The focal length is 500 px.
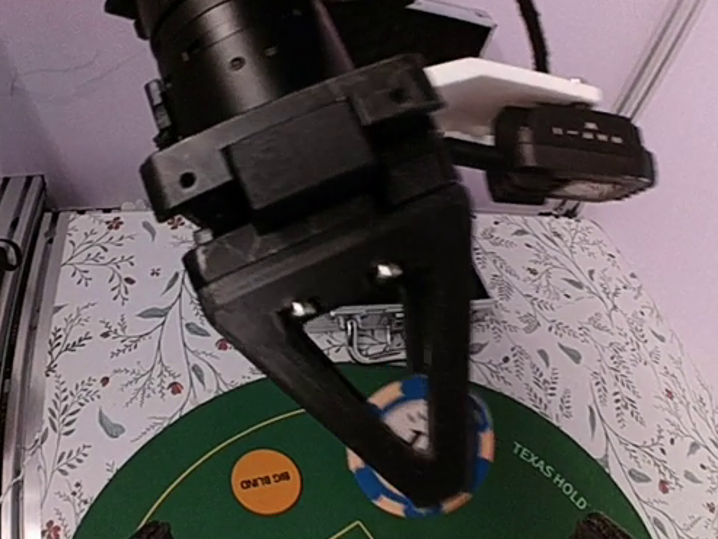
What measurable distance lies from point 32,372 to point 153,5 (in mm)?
325

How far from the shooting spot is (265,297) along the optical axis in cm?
10.5

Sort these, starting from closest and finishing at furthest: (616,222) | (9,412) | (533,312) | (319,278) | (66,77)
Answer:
1. (319,278)
2. (9,412)
3. (66,77)
4. (533,312)
5. (616,222)

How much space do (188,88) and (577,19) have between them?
54.5 centimetres

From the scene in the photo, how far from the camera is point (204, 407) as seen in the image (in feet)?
1.143

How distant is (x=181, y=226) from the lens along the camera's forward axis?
474 millimetres

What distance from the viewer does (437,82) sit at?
12.4cm

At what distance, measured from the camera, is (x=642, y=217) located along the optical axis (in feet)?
2.012

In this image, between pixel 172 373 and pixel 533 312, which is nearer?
pixel 172 373

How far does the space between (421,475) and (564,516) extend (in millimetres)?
316

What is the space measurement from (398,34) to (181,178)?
15.95 inches

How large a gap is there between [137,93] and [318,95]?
44.0 centimetres

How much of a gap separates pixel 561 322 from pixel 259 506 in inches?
14.72

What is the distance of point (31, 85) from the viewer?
0.402 metres

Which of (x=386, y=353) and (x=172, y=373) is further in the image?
(x=386, y=353)

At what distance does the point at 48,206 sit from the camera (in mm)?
507

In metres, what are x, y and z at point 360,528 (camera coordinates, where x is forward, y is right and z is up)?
(0.313, 0.000, -0.179)

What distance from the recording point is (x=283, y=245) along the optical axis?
106mm

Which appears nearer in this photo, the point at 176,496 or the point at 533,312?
the point at 176,496

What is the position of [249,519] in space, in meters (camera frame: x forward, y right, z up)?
(0.299, -0.074, -0.167)

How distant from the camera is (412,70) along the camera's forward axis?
98 millimetres

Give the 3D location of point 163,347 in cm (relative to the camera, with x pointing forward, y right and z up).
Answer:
(37.7, -15.8, -6.2)

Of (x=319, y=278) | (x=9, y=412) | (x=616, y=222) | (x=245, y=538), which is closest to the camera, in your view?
(x=319, y=278)
